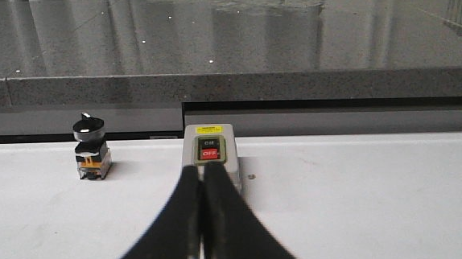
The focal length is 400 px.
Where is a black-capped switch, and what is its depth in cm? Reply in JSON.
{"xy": [90, 144], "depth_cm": 44.5}
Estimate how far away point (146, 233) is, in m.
0.076
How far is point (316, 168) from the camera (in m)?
0.467
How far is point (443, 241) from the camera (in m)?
0.354
